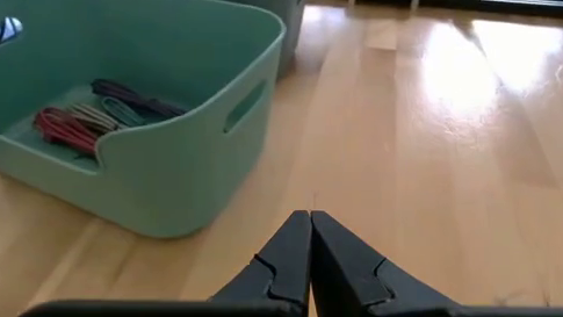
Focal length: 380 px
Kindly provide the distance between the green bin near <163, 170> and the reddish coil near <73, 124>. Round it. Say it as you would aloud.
twenty-one centimetres
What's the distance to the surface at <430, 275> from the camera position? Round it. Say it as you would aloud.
twenty-seven centimetres
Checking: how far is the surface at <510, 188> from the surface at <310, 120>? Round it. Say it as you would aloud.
twenty centimetres
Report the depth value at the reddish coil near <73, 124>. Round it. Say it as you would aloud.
thirty-seven centimetres
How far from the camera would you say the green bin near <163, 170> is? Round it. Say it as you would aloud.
twenty-two centimetres
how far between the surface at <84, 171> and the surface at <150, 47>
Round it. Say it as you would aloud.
nineteen centimetres
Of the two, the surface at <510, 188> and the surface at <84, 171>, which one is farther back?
the surface at <510, 188>
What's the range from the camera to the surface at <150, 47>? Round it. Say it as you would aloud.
thirty-seven centimetres
